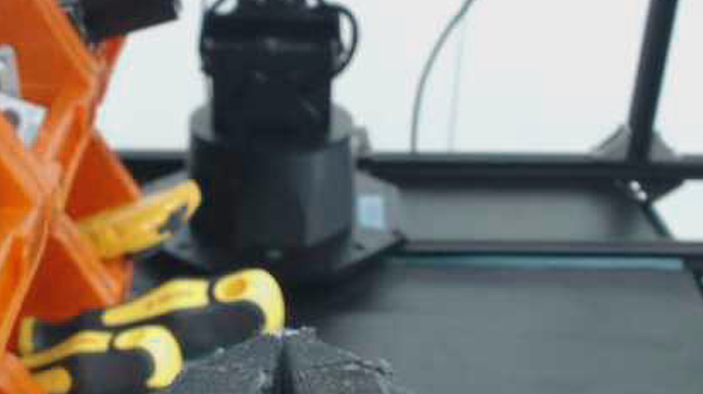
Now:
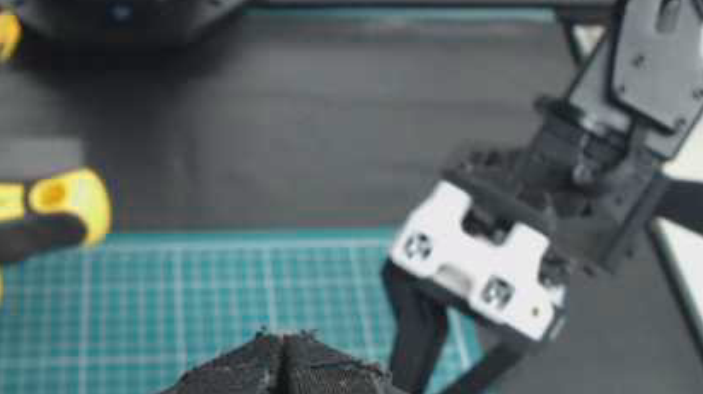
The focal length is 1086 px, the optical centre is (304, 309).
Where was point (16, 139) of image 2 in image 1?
hidden
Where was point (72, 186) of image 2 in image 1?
[253, 280]
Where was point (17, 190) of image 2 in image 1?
[203, 284]
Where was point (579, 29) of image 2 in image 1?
out of view
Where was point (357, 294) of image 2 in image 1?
out of view
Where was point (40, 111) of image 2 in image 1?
hidden
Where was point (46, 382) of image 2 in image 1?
out of view
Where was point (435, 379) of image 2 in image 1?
out of view
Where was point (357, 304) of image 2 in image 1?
out of view
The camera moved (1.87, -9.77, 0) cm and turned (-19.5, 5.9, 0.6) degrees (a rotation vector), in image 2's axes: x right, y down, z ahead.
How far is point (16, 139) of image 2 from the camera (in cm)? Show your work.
Same point in image 1: hidden, so can't triangulate
Depth by eye ≈ 65.1 cm
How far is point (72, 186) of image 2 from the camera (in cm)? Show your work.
Same point in image 1: (253, 280)
Lens distortion: small
Without the rotation = (253, 280) rotated by (19.5, -5.9, -0.6) degrees = (129, -110)
Shift in y = -110 - 186 = -296 px
Pixels from centre = -110 - 309 = -419 px
Depth = (focal length * move down - pixels from centre * move ahead) / shift = (1086 * (-9.77) - (-419) * 0) / (-296) = (-10610.22 - 0) / (-296) = -10610.22 / (-296) = 35.8 cm
